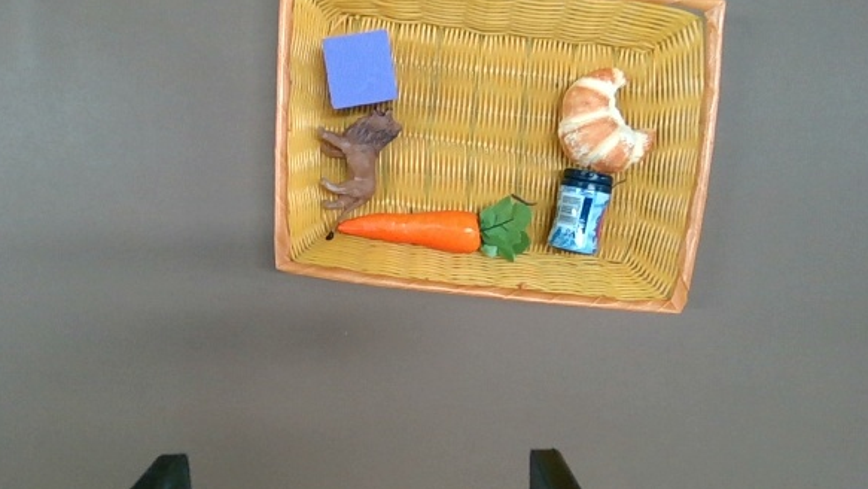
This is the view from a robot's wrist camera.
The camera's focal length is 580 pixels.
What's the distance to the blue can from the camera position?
54.5 cm.
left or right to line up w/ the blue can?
Right.
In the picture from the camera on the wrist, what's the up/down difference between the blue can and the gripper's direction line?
Up: 7.3 cm.
